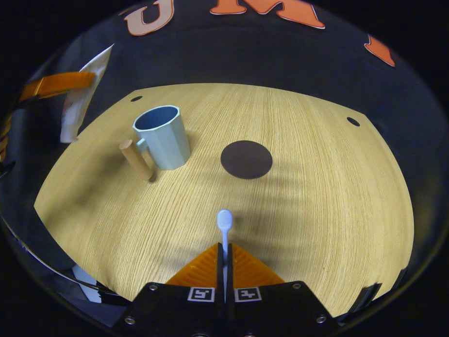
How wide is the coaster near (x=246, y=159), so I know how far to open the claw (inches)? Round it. 3 inches
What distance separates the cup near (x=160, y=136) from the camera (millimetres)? Looks like 187 millimetres.
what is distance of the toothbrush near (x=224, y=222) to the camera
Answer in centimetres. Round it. About 14 centimetres from the camera.
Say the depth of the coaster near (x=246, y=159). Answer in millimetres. Approximately 255 millimetres.
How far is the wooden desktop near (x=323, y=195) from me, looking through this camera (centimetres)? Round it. The depth is 21 centimetres.
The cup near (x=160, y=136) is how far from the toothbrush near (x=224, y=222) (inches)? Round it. They're about 6 inches apart.
